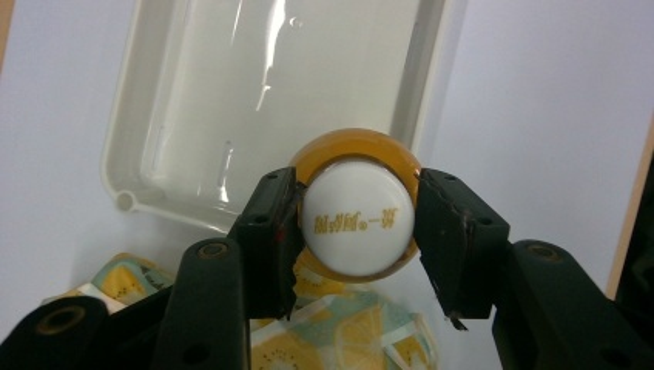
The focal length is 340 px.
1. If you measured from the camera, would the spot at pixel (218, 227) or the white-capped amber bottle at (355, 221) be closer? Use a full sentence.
When the spot at pixel (218, 227) and the white-capped amber bottle at (355, 221) are compared by distance to the camera, the closer is the white-capped amber bottle at (355, 221).
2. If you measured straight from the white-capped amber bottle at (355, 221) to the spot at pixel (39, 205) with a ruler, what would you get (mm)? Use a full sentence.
A string stretched from the white-capped amber bottle at (355, 221) to the spot at pixel (39, 205) would measure 304mm.
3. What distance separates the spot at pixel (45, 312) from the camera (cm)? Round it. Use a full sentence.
Measured from the camera, the spot at pixel (45, 312) is 6cm away.
